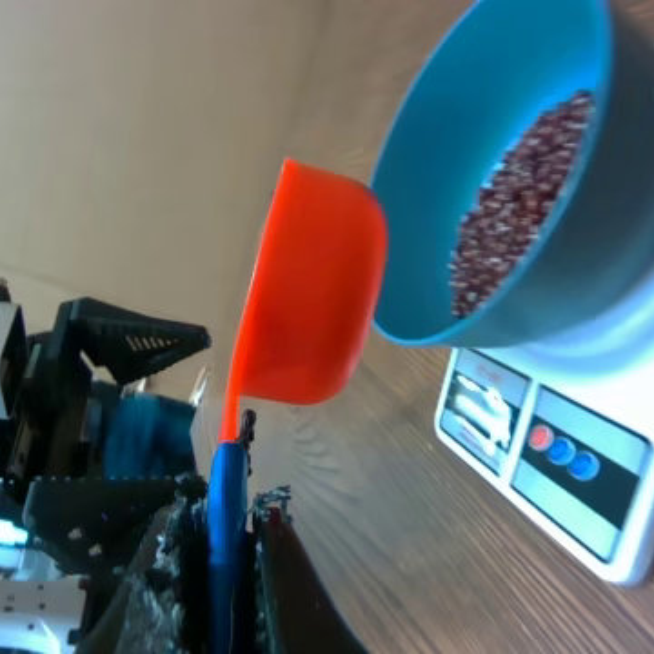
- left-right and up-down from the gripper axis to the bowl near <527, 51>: 13.7 centimetres to the right, 7.3 centimetres up
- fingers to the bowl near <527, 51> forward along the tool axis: 24.2 centimetres
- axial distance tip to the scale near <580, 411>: 15.3 centimetres
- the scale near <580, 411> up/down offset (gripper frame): 7.4 centimetres down
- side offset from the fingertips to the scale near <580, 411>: 15.1 centimetres to the right
